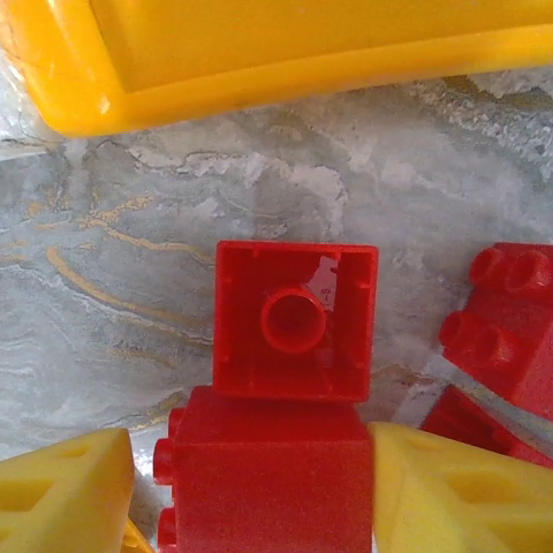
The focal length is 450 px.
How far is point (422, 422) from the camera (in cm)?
11.6
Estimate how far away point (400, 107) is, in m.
0.107
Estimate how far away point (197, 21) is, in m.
0.067
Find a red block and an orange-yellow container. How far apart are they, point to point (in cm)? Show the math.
Red block: pixel (265, 475), depth ≈ 8.4 cm
Orange-yellow container: pixel (108, 66), depth ≈ 6.9 cm
Offset in the image plane ≈ 7.4 cm
Depth offset = 8.4 − 6.9 = 1.5 cm
Distance = √(offset in the image plane² + depth offset²) = √(7.4² + 1.5²) = 7.6 cm
